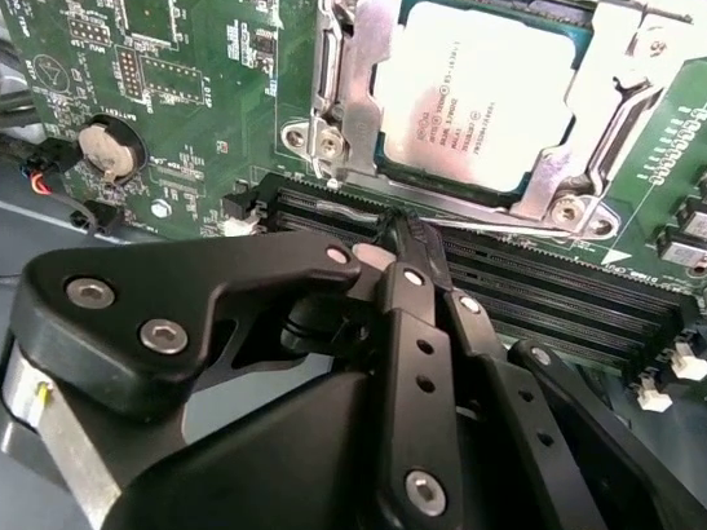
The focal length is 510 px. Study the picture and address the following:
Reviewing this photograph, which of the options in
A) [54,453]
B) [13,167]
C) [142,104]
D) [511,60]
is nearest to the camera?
[54,453]

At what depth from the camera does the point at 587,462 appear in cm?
10.1

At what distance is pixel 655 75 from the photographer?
11.3 centimetres

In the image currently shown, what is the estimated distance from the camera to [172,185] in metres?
0.189

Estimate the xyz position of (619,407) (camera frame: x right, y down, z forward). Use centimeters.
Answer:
(9.7, 5.2, 18.2)

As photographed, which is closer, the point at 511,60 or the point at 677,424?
the point at 511,60

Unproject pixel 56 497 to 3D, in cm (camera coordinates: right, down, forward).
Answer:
(-8.2, 6.4, 14.1)

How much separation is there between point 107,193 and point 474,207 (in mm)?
142

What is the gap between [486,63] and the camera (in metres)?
0.119

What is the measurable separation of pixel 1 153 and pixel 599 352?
25.8cm

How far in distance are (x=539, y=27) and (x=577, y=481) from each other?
0.093m

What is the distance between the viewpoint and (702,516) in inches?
3.46

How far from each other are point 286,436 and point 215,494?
0.014m

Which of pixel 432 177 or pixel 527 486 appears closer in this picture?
pixel 527 486

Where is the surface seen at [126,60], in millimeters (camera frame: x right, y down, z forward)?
(-69, -63, 159)

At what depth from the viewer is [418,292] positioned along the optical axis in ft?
0.381

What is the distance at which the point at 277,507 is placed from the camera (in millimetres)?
62

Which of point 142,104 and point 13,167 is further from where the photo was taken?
point 13,167

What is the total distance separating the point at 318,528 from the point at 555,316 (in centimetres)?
13.5

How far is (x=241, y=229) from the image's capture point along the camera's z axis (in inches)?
6.63

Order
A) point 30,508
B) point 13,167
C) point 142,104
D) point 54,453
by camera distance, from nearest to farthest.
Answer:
point 54,453 → point 30,508 → point 142,104 → point 13,167

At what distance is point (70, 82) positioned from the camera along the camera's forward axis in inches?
6.73

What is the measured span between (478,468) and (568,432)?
3.4 centimetres
